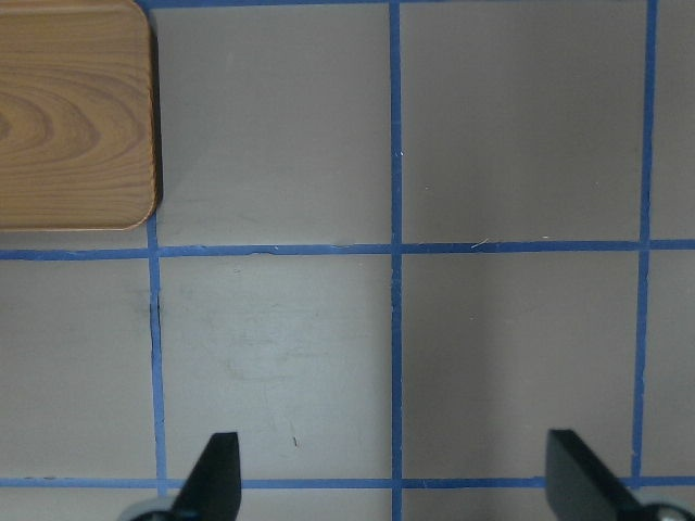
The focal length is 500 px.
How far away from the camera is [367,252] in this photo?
1.621 ft

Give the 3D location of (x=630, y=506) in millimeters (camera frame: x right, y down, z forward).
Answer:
(61, 54, 110)

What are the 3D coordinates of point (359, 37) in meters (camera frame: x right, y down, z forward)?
(0.007, -0.212, 0.479)

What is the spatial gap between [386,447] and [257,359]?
157 millimetres

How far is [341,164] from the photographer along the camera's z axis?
0.49 metres

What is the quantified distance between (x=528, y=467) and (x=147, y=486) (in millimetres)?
390

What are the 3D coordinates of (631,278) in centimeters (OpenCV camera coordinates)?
(27.3, 1.9, 49.1)

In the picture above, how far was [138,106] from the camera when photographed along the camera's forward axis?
48.5 centimetres

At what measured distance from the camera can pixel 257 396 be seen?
507 mm

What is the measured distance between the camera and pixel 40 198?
0.49 metres

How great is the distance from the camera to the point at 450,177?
1.599ft

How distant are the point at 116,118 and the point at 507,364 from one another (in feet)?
1.49

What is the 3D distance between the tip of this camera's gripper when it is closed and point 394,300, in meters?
0.34

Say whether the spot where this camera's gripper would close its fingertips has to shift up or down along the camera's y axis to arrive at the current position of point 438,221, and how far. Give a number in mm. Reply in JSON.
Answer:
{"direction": "up", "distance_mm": 95}

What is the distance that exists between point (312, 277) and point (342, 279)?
30mm

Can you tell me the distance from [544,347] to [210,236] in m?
0.35

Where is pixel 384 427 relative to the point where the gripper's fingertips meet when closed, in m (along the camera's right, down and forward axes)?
(0.021, 0.111, 0.346)

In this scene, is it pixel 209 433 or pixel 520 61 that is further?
pixel 209 433

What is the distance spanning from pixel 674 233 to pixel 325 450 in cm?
40.6

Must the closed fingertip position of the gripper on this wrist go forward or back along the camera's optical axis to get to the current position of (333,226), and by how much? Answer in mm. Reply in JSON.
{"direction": "forward", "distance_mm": 333}

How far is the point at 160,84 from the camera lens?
0.49 meters

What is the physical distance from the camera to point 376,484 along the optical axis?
1.675 feet

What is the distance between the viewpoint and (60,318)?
1.657 ft
